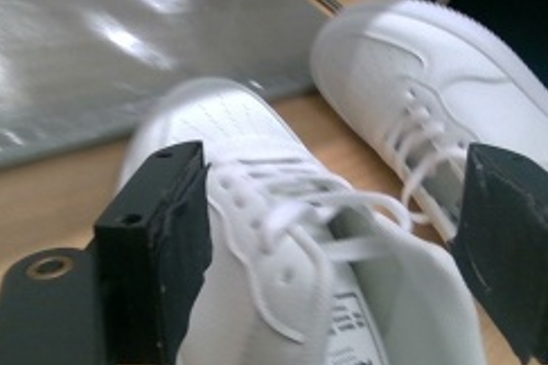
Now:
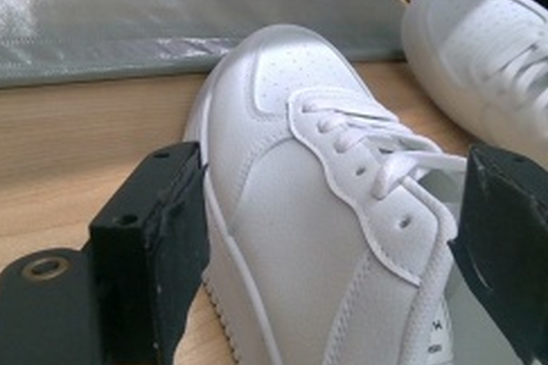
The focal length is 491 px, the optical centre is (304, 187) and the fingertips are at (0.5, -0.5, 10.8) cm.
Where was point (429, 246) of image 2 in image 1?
[308, 300]
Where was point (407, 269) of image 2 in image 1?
[290, 326]
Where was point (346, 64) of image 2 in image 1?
[266, 107]
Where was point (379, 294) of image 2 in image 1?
[268, 354]
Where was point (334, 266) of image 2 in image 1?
[233, 326]
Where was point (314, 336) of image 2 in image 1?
out of view
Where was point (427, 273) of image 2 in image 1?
[307, 328]
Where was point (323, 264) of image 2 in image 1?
[224, 326]
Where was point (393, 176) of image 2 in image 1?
[278, 228]
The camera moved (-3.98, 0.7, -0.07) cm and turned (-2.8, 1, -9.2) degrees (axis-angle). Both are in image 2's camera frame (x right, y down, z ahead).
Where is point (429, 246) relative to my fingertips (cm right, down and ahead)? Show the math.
Match in image 1: (308, 300)
Lens distortion: small
Corrected for the turn = (308, 300) rotated by (2.8, -1, 9.2) degrees = (283, 274)
Parallax in x = 283 - 429 = -146 px
Pixels from centre = 283 - 304 = -21 px
Depth = (focal length × move right - pixels from centre × move ahead) / parallax = (491 × (-3.98) - (-21) × (-0.07)) / (-146) = (-1954.18 - 1.47) / (-146) = -1955.65 / (-146) = 13.4 cm
Right of the camera = (x - centre x) × depth / focal length = (429 - 304) × 13.4 / 491 = 3.4 cm
Down from the camera = (y - centre y) × depth / focal length = (246 - 187) × 13.4 / 491 = 1.6 cm
Offset = (right, down, depth) - fingertips = (3.4, 1.6, 13.4) - (0.5, -0.5, 10.8) = (2.9, 2.1, 2.6) cm
Between the fingers? no
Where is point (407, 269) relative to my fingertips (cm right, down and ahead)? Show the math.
Match in image 1: (290, 326)
Lens distortion: small
Corrected for the turn = (290, 326) rotated by (2.8, -1, 9.2) degrees = (262, 296)
Parallax in x = 262 - 407 = -145 px
Pixels from centre = 262 - 304 = -42 px
Depth = (focal length × move right - pixels from centre × move ahead) / parallax = (491 × (-3.98) - (-42) × (-0.07)) / (-145) = (-1954.18 - 2.94) / (-145) = -1957.12 / (-145) = 13.5 cm
Right of the camera = (x - centre x) × depth / focal length = (407 - 304) × 13.5 / 491 = 2.8 cm
Down from the camera = (y - centre y) × depth / focal length = (269 - 187) × 13.5 / 491 = 2.3 cm
Offset = (right, down, depth) - fingertips = (2.8, 2.3, 13.5) - (0.5, -0.5, 10.8) = (2.3, 2.8, 2.7) cm
Between the fingers? no
